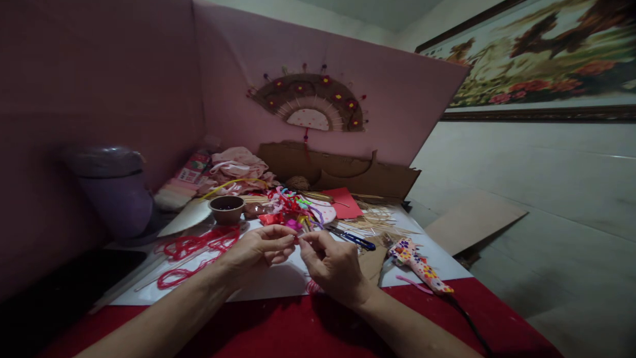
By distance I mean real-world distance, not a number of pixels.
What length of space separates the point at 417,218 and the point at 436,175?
0.587m

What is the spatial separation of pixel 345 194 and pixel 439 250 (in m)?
0.303

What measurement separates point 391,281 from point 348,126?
554 mm

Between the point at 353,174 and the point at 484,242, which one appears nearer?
the point at 353,174

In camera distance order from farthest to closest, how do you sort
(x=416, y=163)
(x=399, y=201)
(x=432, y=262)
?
(x=416, y=163) → (x=399, y=201) → (x=432, y=262)

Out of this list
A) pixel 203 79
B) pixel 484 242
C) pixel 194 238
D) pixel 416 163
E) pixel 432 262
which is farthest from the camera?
pixel 416 163

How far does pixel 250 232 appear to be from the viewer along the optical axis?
253 mm

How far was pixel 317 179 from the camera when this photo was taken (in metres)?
0.609

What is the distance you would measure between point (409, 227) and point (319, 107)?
1.852ft

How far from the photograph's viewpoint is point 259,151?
571 mm

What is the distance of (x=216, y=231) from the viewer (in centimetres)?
31.9

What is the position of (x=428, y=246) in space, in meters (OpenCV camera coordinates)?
(0.280, 0.227, 0.420)

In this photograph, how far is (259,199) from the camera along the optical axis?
444 mm

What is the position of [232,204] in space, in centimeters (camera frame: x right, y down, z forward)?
(-20.9, 8.3, 38.1)

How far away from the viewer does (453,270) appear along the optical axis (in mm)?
359

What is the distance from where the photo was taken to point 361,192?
648 mm

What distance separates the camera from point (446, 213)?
138.5 centimetres

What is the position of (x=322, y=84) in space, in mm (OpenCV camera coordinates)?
(12, -362, 468)

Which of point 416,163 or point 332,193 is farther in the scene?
point 416,163

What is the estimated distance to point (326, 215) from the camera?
0.433 m

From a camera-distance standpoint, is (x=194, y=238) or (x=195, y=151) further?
(x=195, y=151)

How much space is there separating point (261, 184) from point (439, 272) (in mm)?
521

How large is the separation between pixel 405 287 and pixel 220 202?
44.7cm
